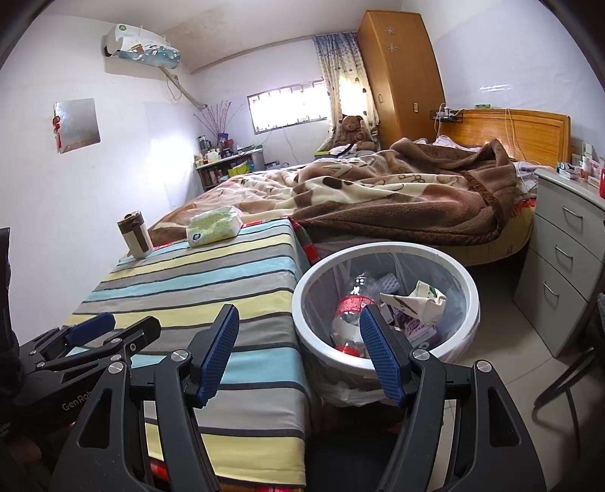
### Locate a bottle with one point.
[350, 318]

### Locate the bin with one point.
[346, 360]

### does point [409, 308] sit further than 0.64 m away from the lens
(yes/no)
no

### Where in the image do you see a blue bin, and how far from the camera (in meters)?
This photo doesn't show any blue bin.

